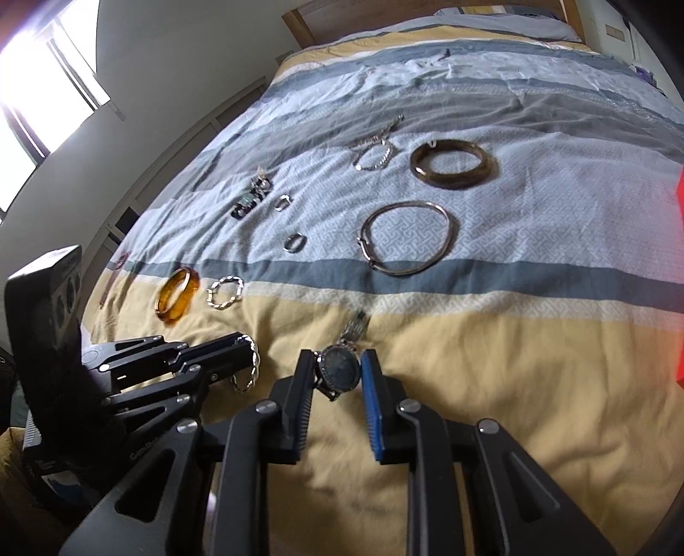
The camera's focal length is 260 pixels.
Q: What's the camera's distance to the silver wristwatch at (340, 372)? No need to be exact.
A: Around 11 cm.
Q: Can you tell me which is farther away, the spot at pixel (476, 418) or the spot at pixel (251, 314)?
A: The spot at pixel (251, 314).
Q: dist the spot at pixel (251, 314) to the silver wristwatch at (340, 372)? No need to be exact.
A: Around 11 cm.
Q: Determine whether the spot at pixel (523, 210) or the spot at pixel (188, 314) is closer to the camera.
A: The spot at pixel (523, 210).
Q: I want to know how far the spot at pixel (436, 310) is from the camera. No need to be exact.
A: Around 14 cm.
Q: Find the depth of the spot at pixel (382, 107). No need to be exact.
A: Around 33 cm.
